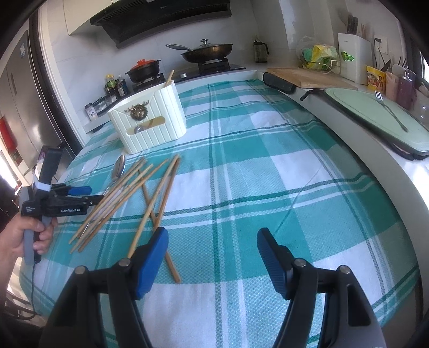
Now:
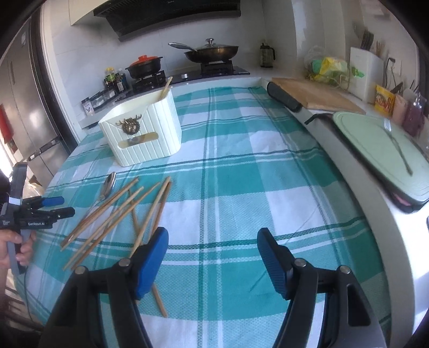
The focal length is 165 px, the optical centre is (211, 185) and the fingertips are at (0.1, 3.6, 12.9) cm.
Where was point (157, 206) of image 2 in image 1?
[167, 179]
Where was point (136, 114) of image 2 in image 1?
[144, 100]
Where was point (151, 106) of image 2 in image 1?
[157, 92]
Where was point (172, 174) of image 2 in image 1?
[180, 152]
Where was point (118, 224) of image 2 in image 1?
[128, 200]
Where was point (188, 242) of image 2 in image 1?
[200, 204]
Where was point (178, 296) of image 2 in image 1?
[192, 258]
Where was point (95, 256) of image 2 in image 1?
[104, 233]
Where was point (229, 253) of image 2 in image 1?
[242, 209]
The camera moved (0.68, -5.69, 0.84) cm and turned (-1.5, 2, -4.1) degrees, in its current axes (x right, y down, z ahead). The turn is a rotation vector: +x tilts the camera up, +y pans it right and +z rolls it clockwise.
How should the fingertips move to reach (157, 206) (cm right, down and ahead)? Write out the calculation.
Match in image 1: (167, 179)
Lens distortion: small
Corrected for the turn = (167, 179) rotated by (1.5, -2, 4.1) degrees = (161, 171)
Shift in y = 171 - 206 = -35 px
Pixels from centre = 171 - 185 = -14 px
Depth = (focal length × move down - pixels from centre × move ahead) / shift = (165 × (-5.69) - (-14) × 0.84) / (-35) = (-938.85 - (-11.76)) / (-35) = -927.09 / (-35) = 26.5 cm
Right of the camera ≈ -9.2 cm
Down from the camera ≈ 3.5 cm
From the fingertips = (right, down, depth) - fingertips = (-9.2, 3.5, 26.5) - (0.1, 3.6, 12.9) = (-9.3, -0.1, 13.6) cm
Between the fingers? no
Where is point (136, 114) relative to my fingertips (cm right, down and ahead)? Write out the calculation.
Match in image 1: (144, 100)
Lens distortion: too large to triangulate
Estimated depth ≈ 26.8 cm
Right of the camera ≈ -14.2 cm
Down from the camera ≈ -13.4 cm
From the fingertips = (right, down, depth) - fingertips = (-14.2, -13.4, 26.8) - (0.1, 3.6, 12.9) = (-14.3, -17.0, 13.9) cm
Between the fingers? no
